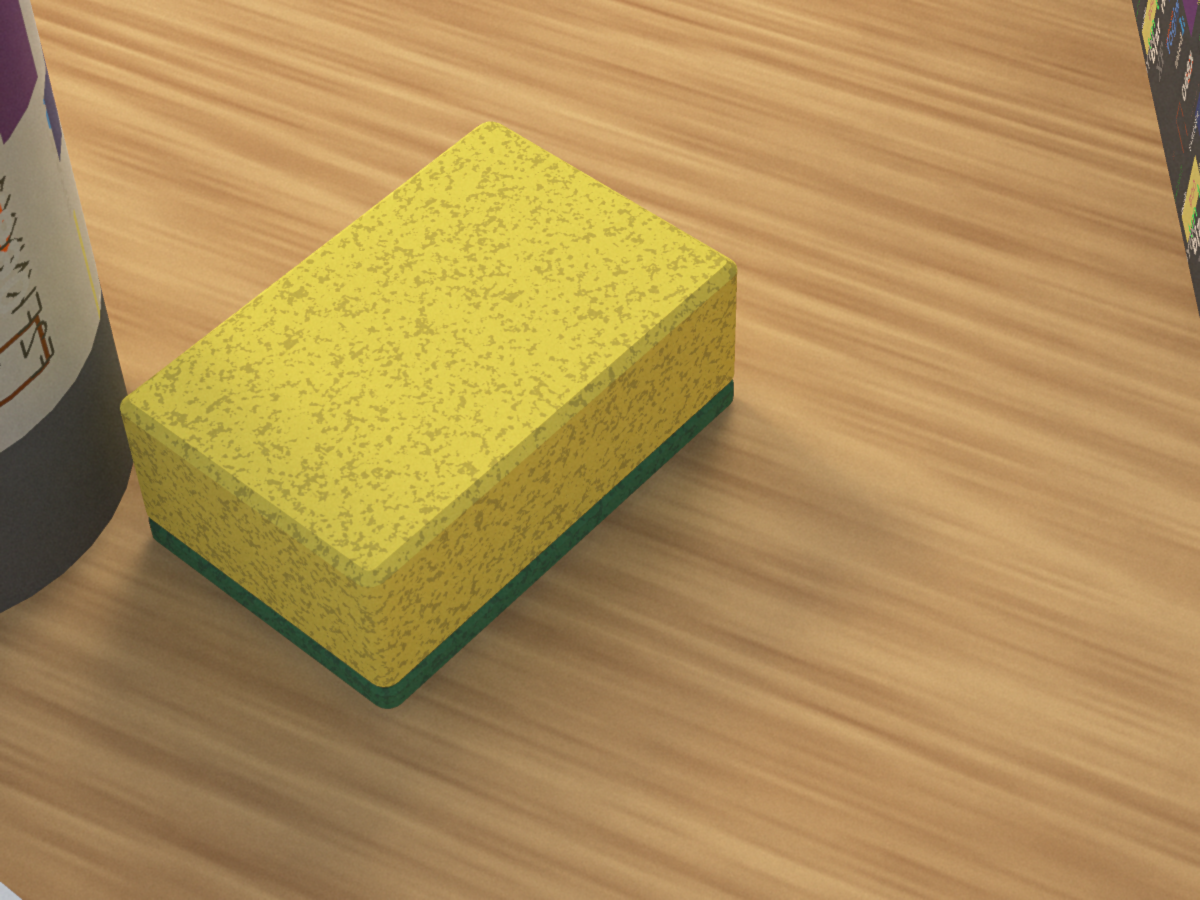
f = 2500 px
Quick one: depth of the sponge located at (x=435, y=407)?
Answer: 450 mm
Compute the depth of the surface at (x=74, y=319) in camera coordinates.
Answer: 450 mm
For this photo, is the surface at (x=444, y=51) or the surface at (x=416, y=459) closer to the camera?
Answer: the surface at (x=416, y=459)
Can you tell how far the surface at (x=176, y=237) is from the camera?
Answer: 535 mm
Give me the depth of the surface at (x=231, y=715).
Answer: 455 mm
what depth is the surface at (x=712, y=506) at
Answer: 484 mm
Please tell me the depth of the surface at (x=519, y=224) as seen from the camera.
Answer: 479 mm
